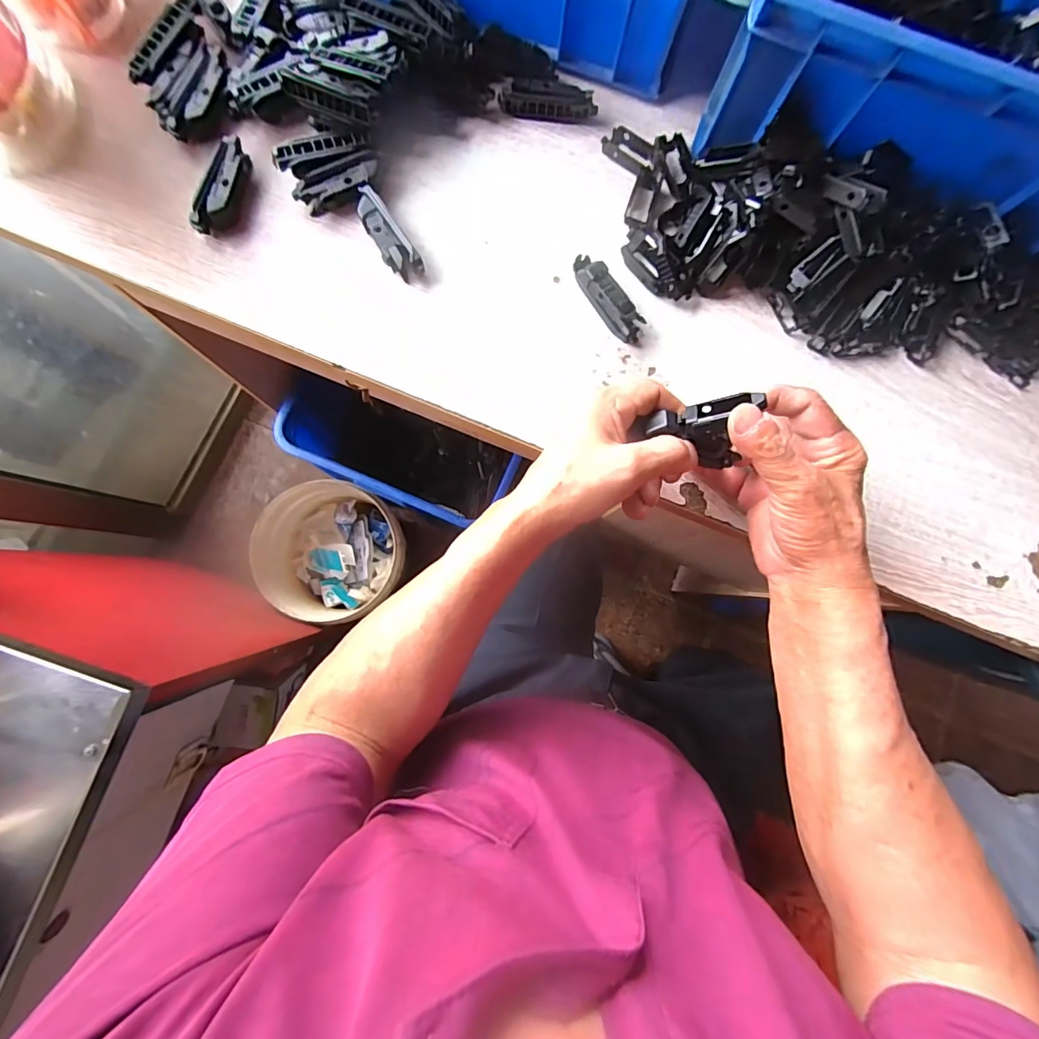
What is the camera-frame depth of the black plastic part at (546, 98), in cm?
38.7
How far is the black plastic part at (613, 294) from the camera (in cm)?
36.6
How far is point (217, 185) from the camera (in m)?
0.348
